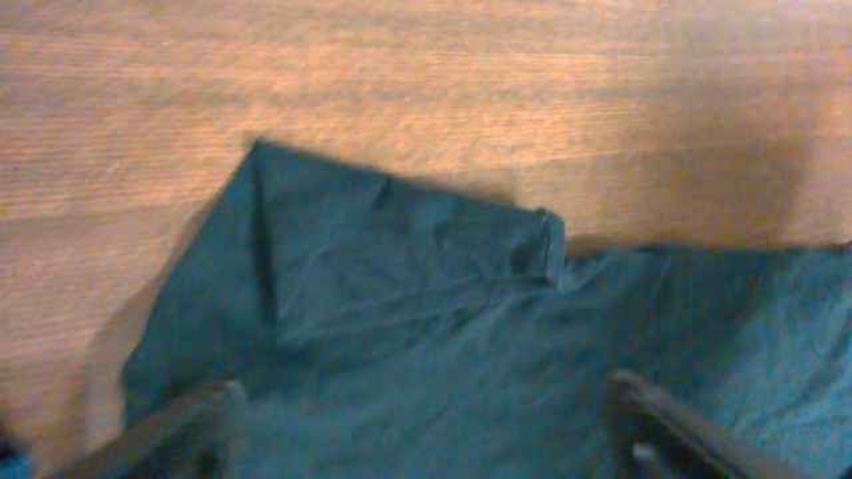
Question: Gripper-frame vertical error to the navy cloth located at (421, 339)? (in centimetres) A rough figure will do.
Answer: In gripper coordinates, the vertical correction needed to align with the navy cloth located at (421, 339) is 6 cm down.

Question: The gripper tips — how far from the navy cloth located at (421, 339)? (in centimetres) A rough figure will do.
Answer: About 11 cm from the navy cloth located at (421, 339).

